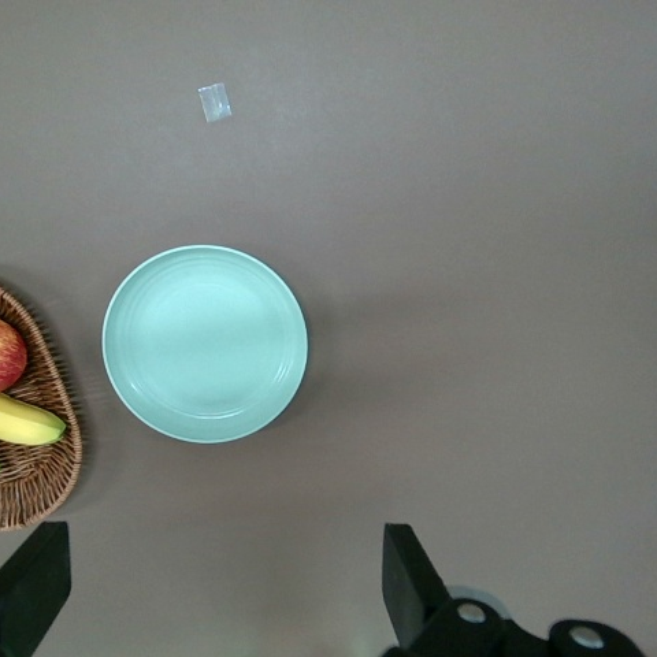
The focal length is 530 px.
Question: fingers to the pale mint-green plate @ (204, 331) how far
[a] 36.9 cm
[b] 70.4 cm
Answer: [a] 36.9 cm

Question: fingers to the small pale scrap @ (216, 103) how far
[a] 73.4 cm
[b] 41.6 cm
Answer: [b] 41.6 cm

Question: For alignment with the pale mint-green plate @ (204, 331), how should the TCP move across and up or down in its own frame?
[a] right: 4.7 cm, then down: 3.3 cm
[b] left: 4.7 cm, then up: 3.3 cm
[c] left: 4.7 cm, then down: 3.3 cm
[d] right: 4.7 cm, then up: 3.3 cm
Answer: [b] left: 4.7 cm, then up: 3.3 cm

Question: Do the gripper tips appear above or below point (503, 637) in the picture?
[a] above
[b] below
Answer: [a] above

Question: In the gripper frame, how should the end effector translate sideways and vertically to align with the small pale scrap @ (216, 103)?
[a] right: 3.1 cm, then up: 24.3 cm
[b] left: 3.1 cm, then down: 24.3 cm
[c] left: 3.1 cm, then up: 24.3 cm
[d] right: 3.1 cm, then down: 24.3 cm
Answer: [c] left: 3.1 cm, then up: 24.3 cm

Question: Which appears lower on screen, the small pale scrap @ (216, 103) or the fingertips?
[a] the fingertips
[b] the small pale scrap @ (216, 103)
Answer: [a] the fingertips

